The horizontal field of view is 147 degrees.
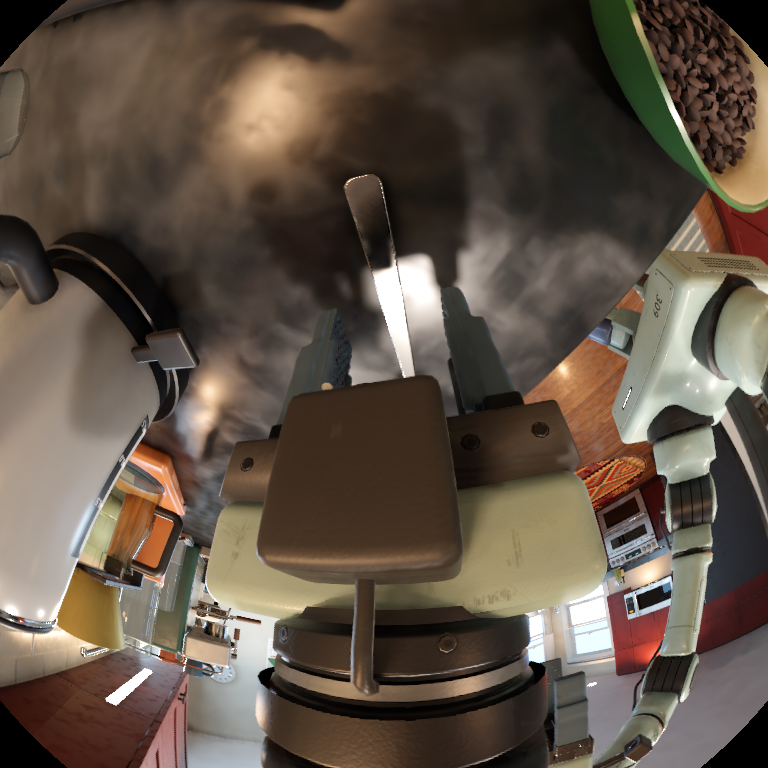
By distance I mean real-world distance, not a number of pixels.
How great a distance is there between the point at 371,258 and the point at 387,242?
1.2 cm

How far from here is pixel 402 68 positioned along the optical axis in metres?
0.076

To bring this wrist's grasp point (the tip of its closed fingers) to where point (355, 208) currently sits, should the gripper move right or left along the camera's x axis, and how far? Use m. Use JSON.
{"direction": "left", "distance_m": 0.018}

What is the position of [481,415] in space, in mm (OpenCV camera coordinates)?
(25, 8, 73)

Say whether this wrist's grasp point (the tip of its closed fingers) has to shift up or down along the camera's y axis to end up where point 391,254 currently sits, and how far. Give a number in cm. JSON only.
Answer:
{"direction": "up", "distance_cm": 3.0}

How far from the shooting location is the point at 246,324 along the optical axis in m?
0.173

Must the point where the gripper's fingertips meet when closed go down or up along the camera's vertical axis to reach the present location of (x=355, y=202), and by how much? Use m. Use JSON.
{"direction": "up", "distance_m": 0.049}

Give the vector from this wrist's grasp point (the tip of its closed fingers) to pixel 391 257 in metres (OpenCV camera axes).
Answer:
(-0.001, -0.029, -0.016)

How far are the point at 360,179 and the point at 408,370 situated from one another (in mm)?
119

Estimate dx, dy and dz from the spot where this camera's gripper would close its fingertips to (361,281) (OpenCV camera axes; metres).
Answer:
(-0.017, -0.022, 0.000)

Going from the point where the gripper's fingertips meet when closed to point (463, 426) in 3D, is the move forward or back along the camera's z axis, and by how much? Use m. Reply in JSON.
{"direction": "back", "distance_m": 0.083}

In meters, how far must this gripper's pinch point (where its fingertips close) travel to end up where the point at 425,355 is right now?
0.046

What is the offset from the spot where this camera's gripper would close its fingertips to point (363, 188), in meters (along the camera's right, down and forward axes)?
(-0.014, -0.054, -0.040)

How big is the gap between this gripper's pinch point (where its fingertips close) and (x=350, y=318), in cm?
3.0

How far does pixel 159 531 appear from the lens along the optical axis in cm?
37.3

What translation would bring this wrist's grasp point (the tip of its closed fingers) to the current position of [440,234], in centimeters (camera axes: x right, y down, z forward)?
(2.3, -4.1, -1.9)

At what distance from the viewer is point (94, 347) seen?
0.357 ft

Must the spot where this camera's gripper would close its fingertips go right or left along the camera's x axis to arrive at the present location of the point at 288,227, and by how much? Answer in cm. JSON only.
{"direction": "left", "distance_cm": 5.3}

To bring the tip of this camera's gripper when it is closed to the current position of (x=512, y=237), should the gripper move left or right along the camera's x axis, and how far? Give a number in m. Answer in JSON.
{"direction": "right", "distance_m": 0.062}
